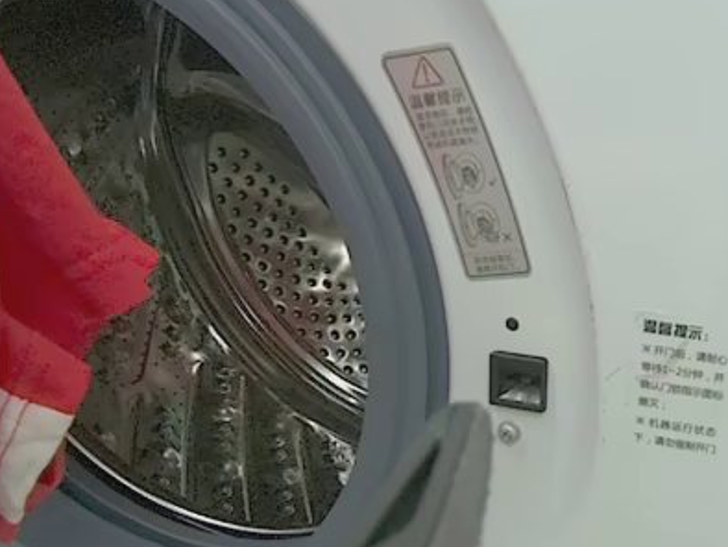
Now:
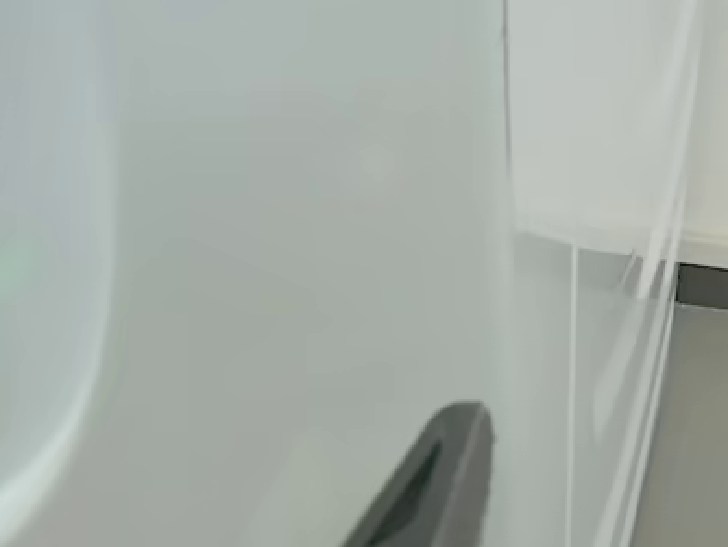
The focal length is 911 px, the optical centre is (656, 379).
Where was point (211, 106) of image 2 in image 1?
out of view
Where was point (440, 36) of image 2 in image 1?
out of view
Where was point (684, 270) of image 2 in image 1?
out of view
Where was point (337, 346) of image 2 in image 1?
out of view
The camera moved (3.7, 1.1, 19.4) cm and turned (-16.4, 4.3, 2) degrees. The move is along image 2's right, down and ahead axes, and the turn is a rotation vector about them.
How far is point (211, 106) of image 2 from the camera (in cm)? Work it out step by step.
In image 1: out of view, so can't triangulate
Depth: about 14.8 cm
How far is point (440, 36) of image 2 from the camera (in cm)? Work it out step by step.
In image 1: out of view, so can't triangulate
Depth: about 13.6 cm
